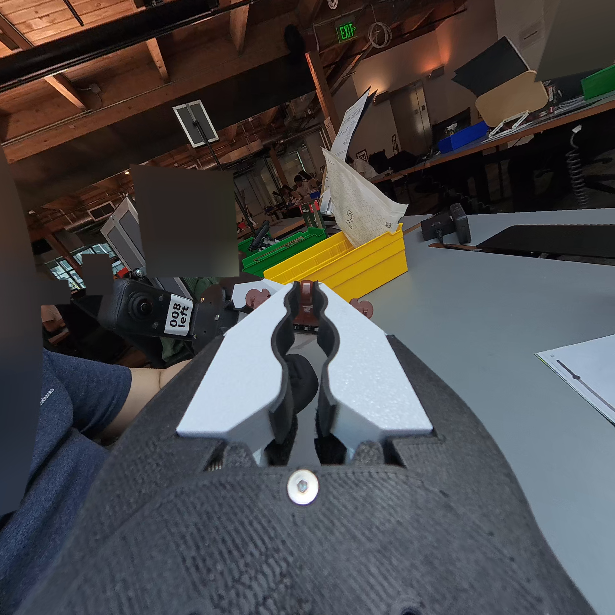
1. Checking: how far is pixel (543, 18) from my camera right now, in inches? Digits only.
126.5
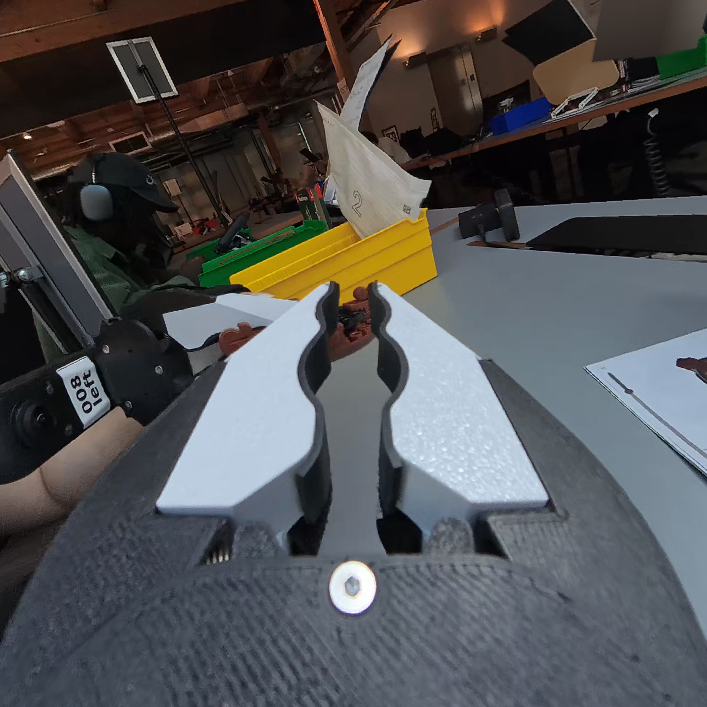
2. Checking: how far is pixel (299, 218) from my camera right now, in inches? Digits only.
71.7
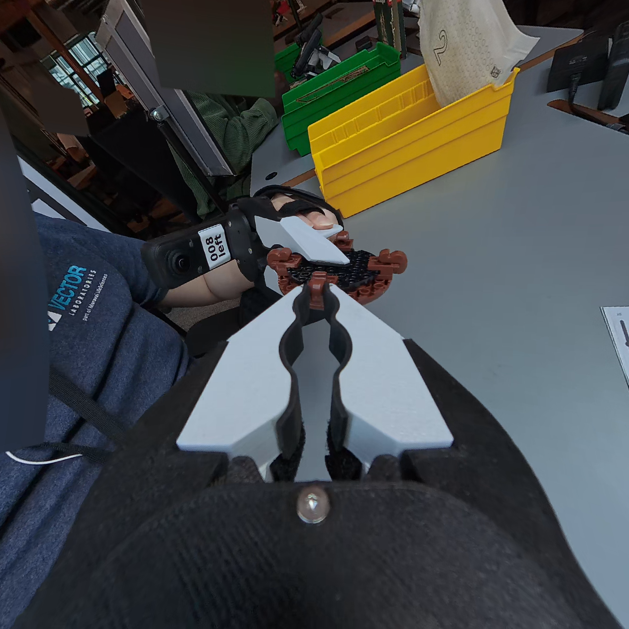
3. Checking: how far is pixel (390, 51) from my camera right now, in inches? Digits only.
24.4
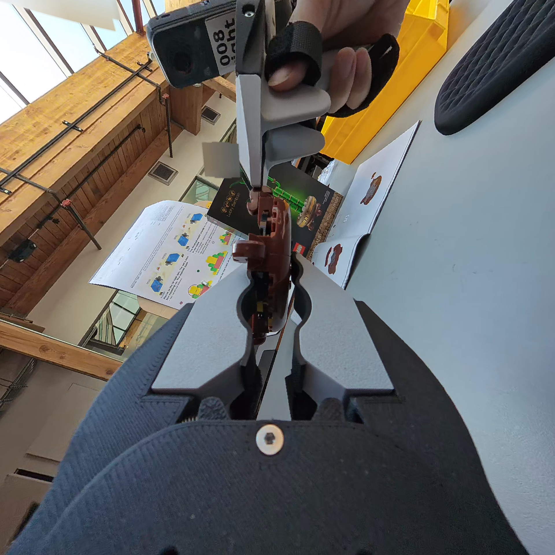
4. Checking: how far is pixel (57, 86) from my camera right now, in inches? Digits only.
123.1
